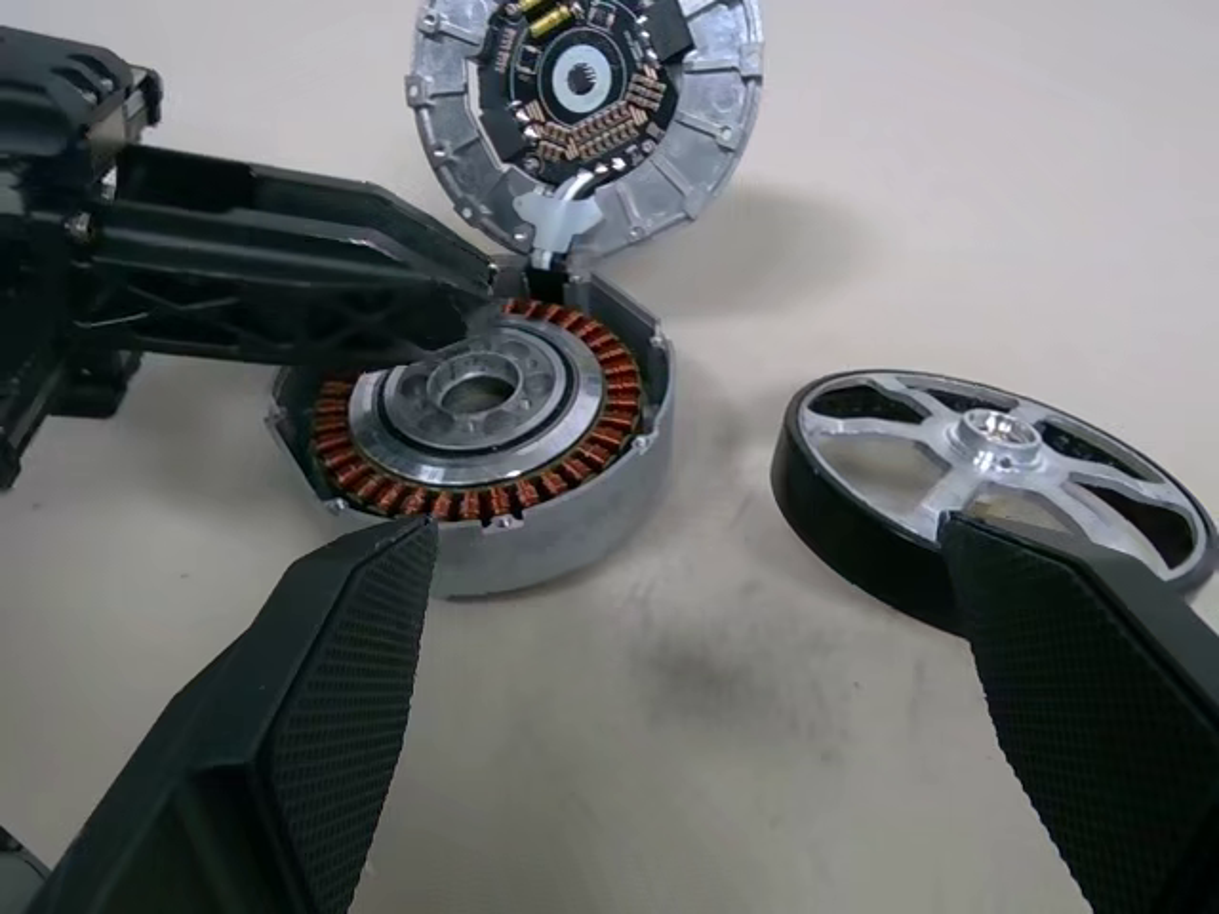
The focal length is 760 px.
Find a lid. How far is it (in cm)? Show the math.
Position in the image: (585, 124)
Edge pixels: (421, 135), (747, 135)
Span in the image = 747 - 421 = 326 px
True span: about 8.5 cm
Distance from the camera = focal length * true span / span in the image = 760 * 8.5 / 326 = 19.8 cm
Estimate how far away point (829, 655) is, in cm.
15.1
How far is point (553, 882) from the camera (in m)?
0.125
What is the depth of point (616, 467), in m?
0.148
